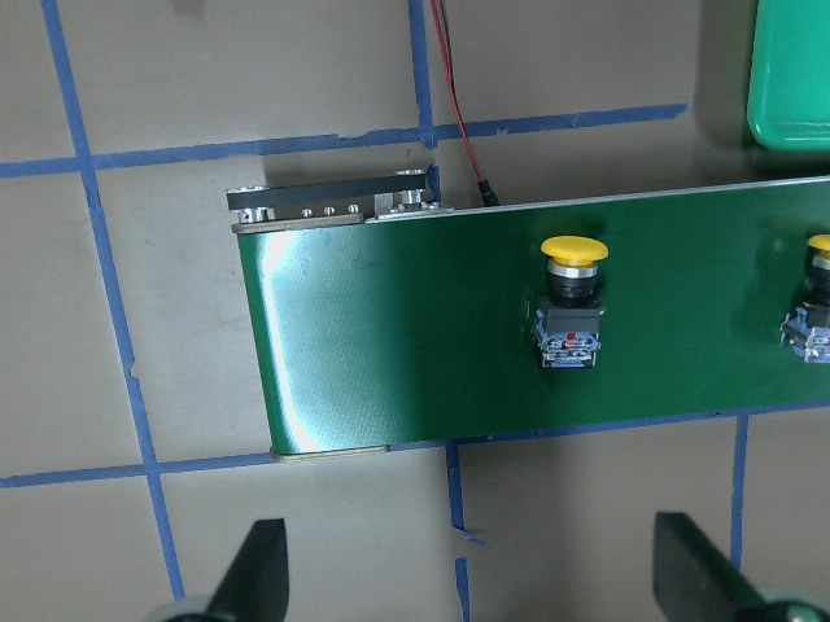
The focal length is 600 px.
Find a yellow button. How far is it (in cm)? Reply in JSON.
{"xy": [575, 252], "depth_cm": 35.4}
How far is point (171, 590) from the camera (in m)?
0.508
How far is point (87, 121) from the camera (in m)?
0.408
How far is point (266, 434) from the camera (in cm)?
47.5
